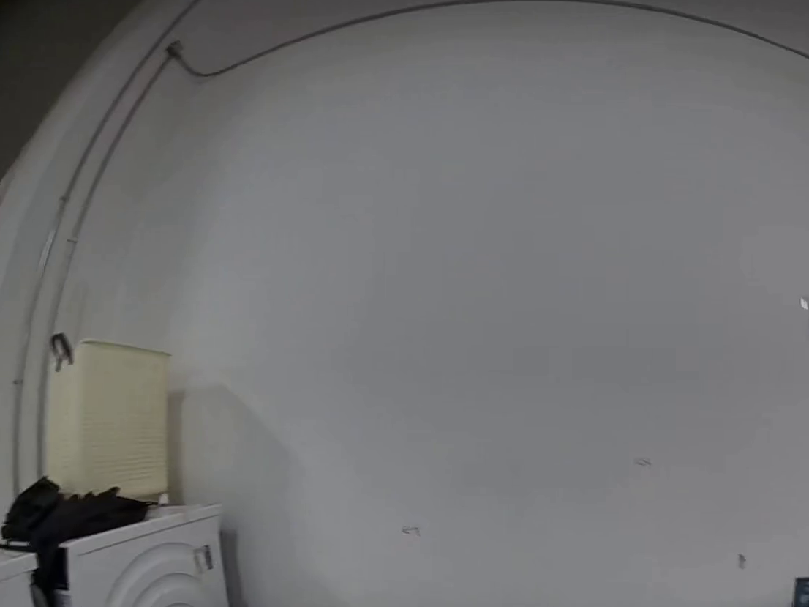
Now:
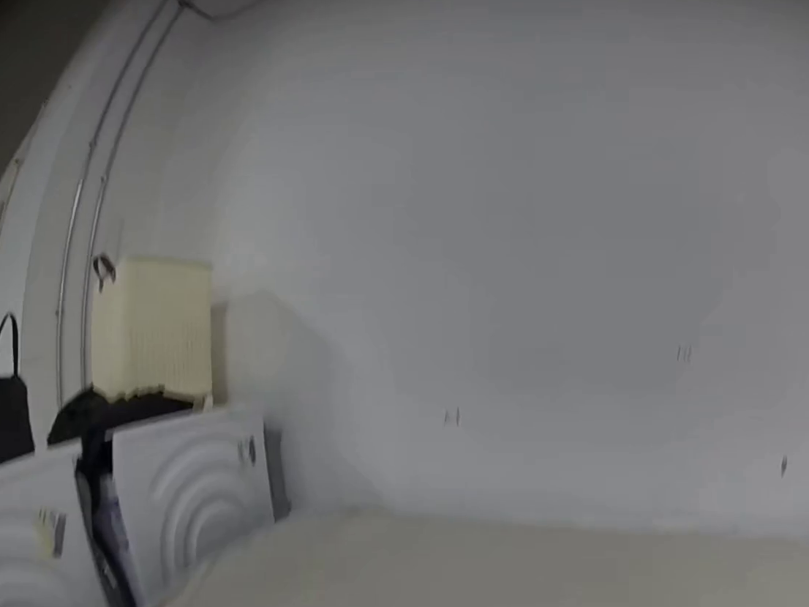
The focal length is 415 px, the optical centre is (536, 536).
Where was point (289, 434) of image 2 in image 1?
[245, 538]
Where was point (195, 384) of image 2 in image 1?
[150, 482]
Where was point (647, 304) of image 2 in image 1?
[606, 412]
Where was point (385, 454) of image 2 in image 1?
[344, 563]
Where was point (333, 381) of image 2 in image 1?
[290, 485]
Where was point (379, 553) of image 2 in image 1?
out of view
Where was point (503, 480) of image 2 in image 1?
[465, 592]
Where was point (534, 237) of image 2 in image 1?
[493, 342]
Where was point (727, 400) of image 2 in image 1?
[685, 504]
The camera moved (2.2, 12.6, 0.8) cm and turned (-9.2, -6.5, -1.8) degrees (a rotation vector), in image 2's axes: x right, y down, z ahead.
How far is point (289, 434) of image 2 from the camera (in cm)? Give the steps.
In image 1: (245, 538)
Lens distortion: too large to triangulate
Depth ~ 120.9 cm
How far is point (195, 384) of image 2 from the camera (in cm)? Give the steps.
In image 1: (150, 482)
Lens distortion: too large to triangulate
Depth ~ 97.0 cm
